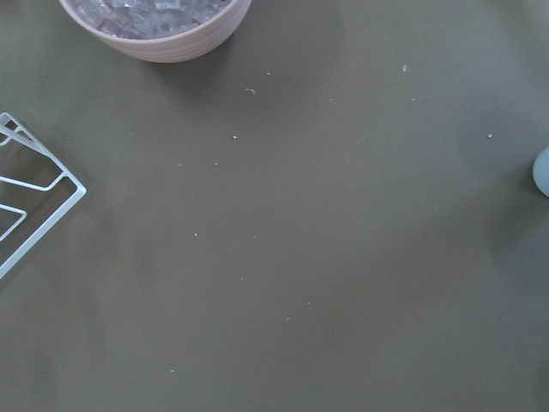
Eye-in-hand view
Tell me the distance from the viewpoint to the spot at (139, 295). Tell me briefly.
The spot at (139, 295) sits 39.8 cm from the camera.
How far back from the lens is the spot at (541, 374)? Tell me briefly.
In this image, the depth of the spot at (541, 374) is roughly 36.4 cm.
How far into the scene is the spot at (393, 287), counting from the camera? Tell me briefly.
From the lens, the spot at (393, 287) is about 38.6 cm away.
